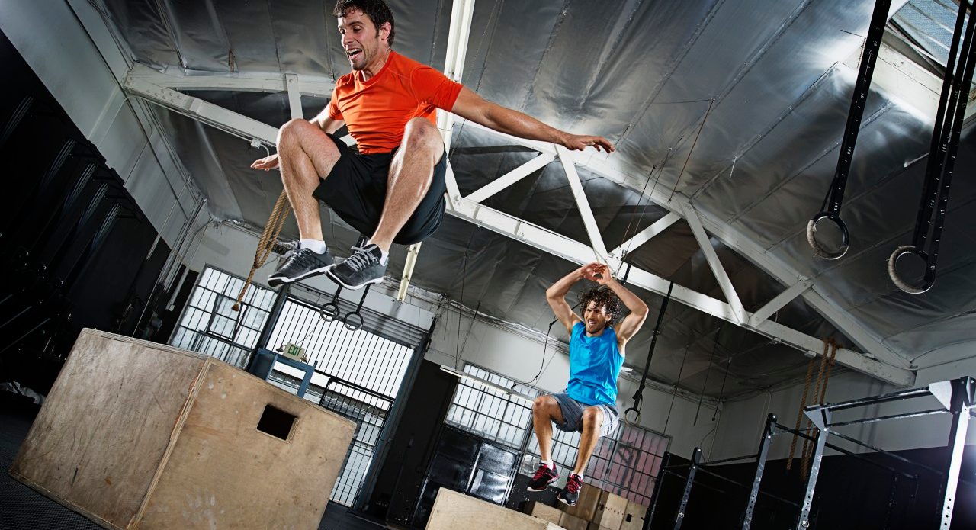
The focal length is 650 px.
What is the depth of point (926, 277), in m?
3.33
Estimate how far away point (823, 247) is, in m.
3.27
